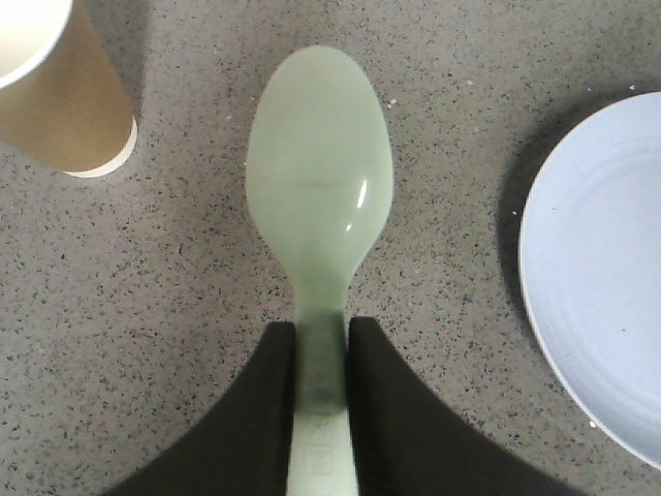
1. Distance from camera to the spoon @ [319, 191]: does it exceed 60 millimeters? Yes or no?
Yes.
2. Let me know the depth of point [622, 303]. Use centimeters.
About 30.4 centimeters.
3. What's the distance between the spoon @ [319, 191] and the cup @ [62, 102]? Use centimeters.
Just about 16.4 centimeters.
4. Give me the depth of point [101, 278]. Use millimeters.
I'd estimate 302 millimeters.
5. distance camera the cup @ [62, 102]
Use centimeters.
Roughly 22.8 centimeters.
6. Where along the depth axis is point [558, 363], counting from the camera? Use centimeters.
It's roughly 28.1 centimeters from the lens.
